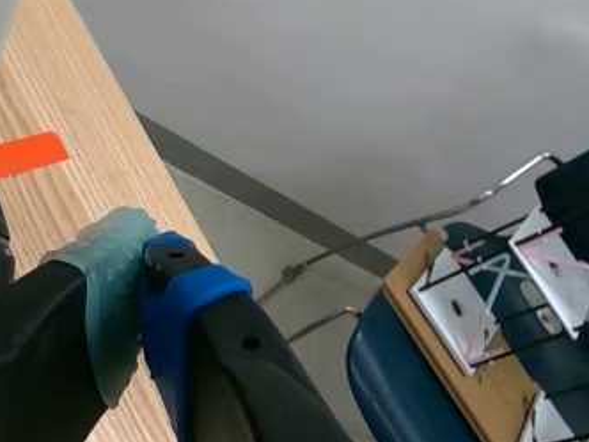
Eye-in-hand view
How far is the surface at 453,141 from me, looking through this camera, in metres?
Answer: In camera coordinates, the surface at 453,141 has a depth of 1.326 metres.
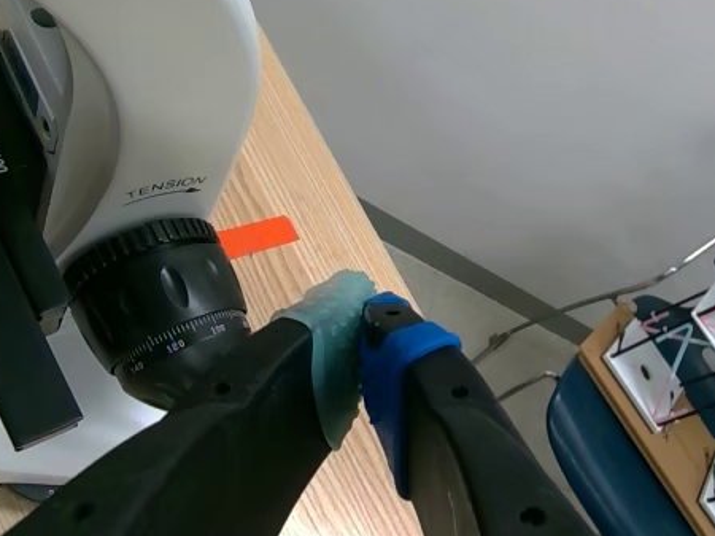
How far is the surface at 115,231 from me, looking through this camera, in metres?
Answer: In camera coordinates, the surface at 115,231 has a depth of 0.209 metres.
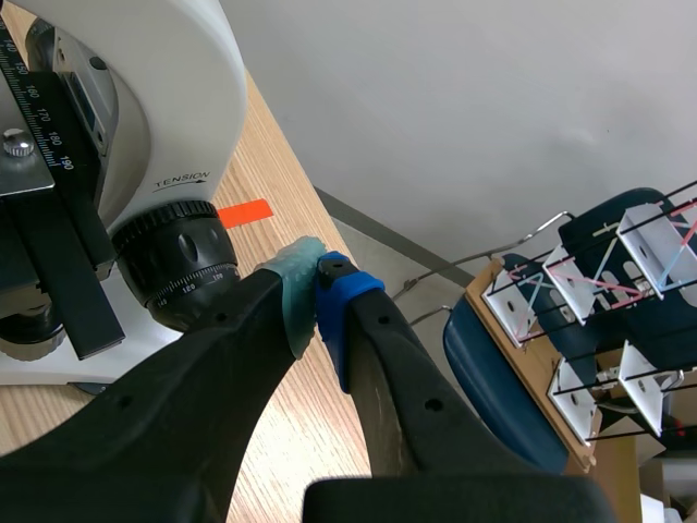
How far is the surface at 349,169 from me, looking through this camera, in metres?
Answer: In camera coordinates, the surface at 349,169 has a depth of 1.269 metres.
